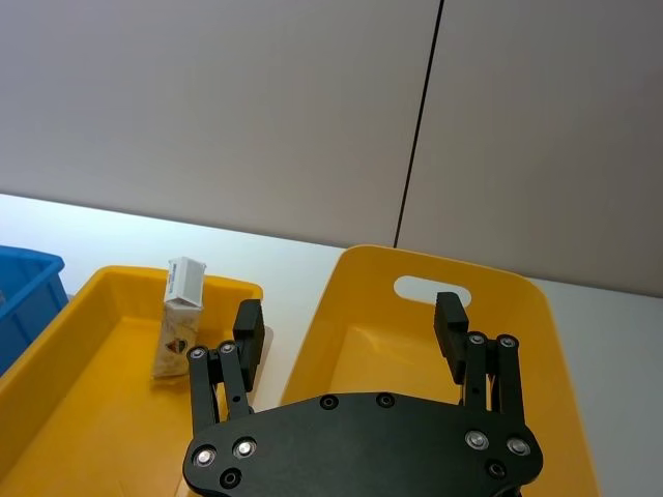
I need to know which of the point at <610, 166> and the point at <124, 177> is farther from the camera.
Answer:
point at <124, 177>
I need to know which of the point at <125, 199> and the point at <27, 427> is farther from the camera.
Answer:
point at <125, 199>
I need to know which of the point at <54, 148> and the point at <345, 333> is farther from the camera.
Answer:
point at <54, 148>
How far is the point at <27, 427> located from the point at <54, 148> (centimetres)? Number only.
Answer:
41.4
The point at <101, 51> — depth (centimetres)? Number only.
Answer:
48.8
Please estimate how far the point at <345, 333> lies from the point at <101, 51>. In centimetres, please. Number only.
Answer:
44.9
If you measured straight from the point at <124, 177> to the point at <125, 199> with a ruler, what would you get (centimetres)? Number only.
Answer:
4.1
